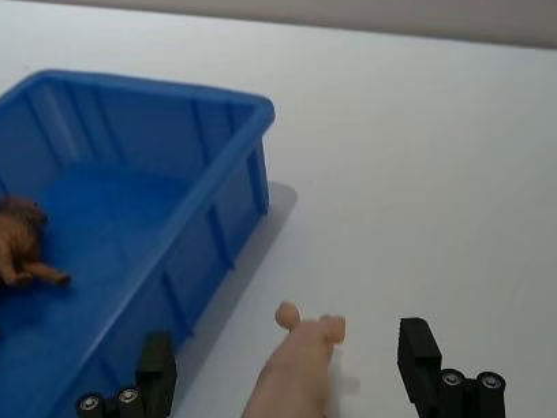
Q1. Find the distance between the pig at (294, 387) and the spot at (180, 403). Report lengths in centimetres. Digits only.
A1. 7.7

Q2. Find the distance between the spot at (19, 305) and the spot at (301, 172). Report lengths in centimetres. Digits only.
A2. 19.2

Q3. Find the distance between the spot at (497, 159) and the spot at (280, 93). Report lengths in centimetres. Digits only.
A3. 17.8

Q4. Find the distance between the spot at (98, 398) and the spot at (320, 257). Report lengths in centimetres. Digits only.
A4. 18.1

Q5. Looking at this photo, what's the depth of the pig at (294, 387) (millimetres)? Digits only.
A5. 201

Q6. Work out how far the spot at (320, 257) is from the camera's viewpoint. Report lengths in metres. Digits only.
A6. 0.311

